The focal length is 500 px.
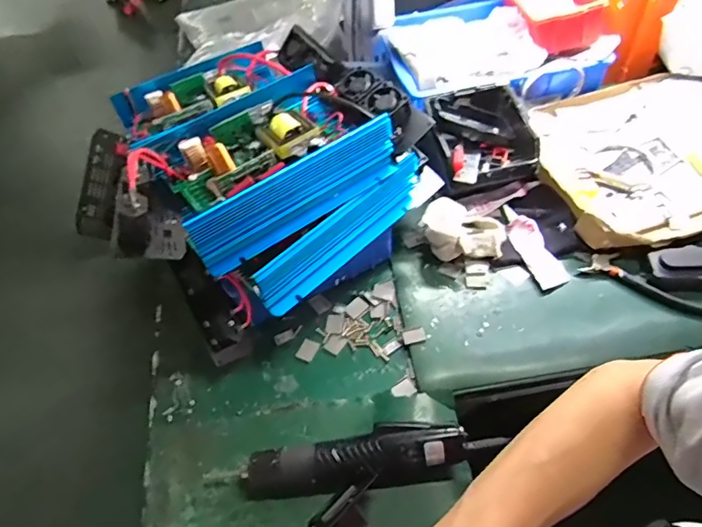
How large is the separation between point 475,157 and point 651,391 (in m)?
0.371

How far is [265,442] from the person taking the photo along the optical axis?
49.6 cm

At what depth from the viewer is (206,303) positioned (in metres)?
0.524

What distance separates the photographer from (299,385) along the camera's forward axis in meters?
0.535

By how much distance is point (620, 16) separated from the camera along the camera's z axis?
2.246 ft

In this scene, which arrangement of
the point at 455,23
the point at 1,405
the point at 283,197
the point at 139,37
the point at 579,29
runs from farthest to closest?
the point at 139,37
the point at 1,405
the point at 455,23
the point at 579,29
the point at 283,197

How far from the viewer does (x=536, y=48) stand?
676mm

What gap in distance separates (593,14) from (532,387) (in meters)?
0.496

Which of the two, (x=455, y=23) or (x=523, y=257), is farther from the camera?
(x=455, y=23)

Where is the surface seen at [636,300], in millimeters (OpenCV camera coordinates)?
(313, 41, 542)

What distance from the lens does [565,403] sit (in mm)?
378

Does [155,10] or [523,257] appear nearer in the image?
[523,257]

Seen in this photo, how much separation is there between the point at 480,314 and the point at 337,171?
22.6 centimetres

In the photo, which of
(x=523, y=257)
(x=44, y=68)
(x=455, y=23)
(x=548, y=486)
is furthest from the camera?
(x=44, y=68)

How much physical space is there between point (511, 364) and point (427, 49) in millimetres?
442

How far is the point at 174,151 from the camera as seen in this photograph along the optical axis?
1.659 feet

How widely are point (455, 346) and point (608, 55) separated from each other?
45.6 cm

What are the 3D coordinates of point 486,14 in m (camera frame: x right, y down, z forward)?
(0.201, -0.367, 0.748)

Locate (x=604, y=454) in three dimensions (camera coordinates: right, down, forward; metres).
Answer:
(0.182, 0.137, 0.353)

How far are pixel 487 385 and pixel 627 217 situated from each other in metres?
0.274

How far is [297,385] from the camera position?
537mm

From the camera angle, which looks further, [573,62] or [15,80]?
[15,80]

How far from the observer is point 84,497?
94.0 centimetres
